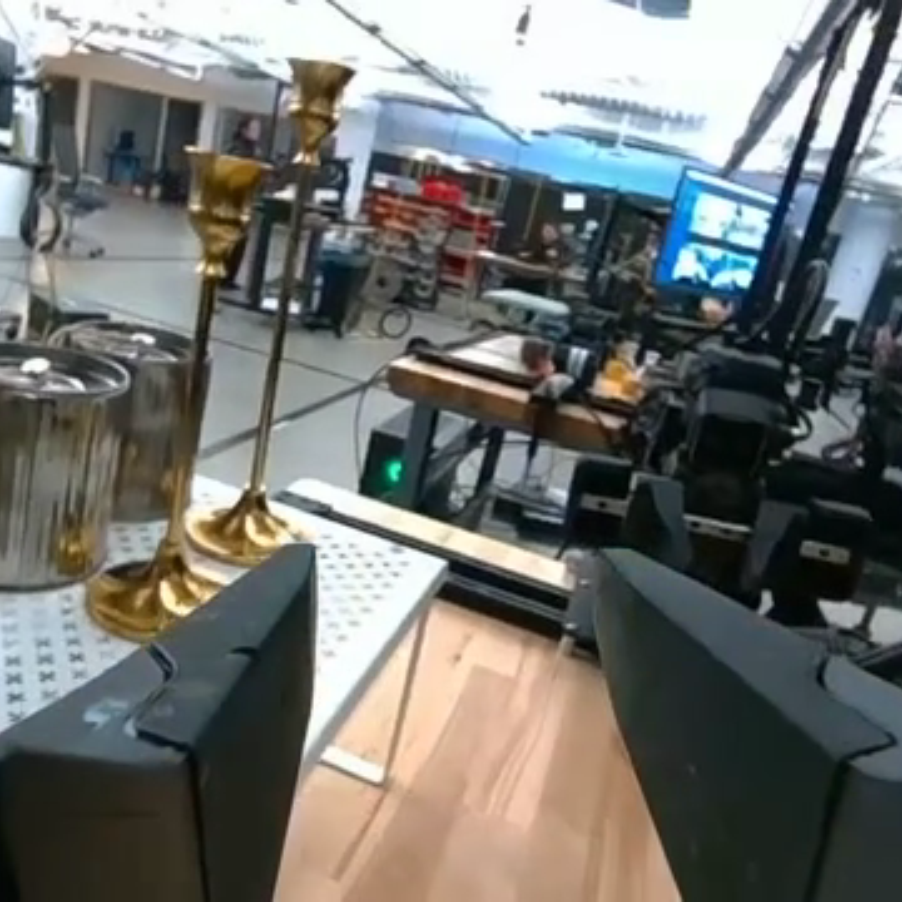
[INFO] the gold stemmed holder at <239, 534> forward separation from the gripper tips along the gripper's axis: 28.7 cm.
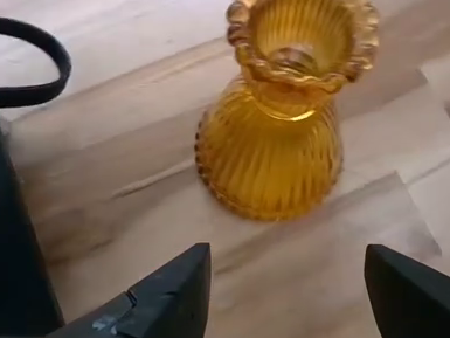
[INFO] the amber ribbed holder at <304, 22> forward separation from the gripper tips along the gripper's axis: 1.8 cm.
